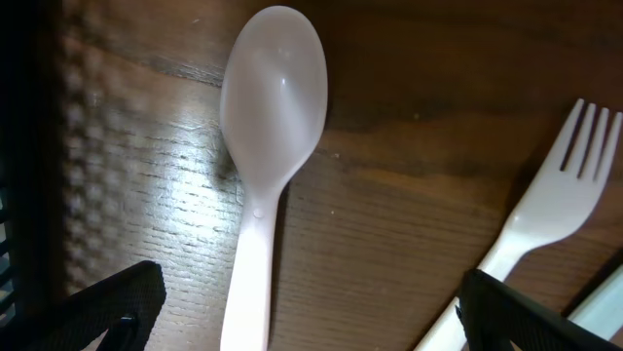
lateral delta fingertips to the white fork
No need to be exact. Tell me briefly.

Close to 3 inches to the right.

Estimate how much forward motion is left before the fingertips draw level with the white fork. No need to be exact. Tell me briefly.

1 inch.

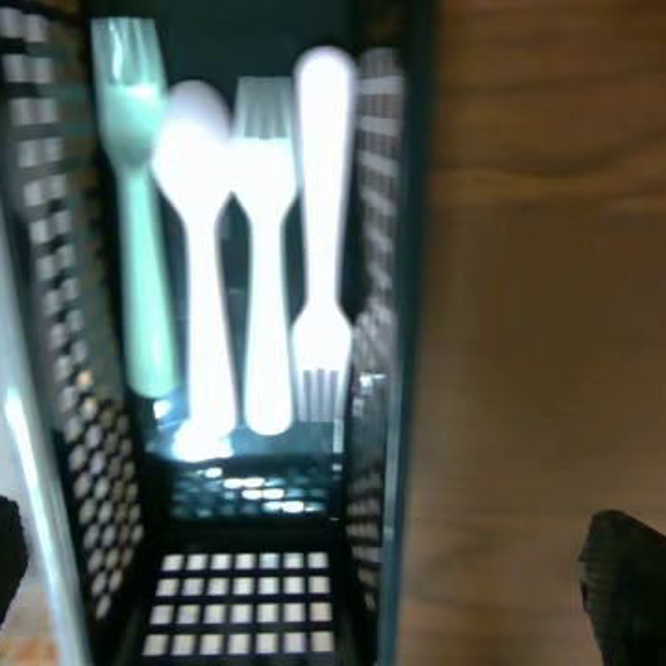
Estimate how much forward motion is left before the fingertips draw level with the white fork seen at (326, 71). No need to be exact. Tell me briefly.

7 inches.

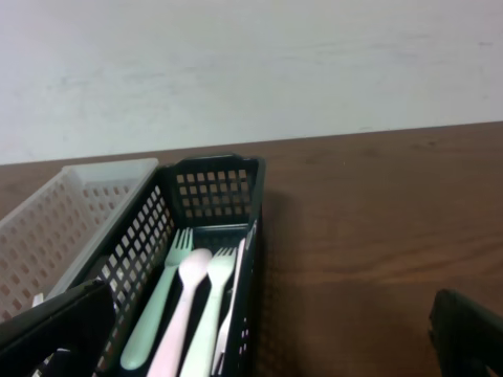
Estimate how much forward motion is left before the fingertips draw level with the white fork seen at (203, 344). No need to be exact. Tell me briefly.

5 inches.

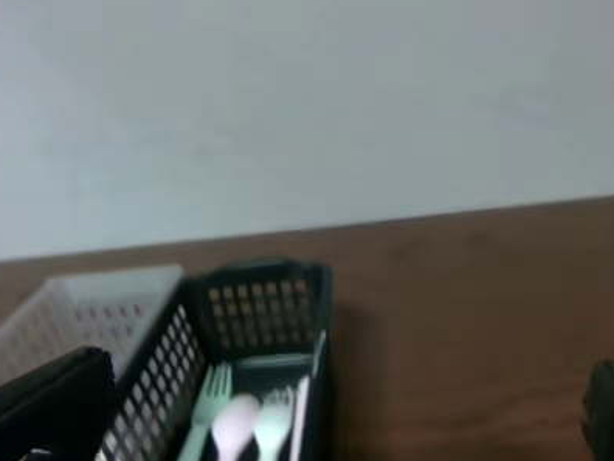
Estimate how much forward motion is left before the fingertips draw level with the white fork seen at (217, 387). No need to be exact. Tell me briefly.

9 inches.

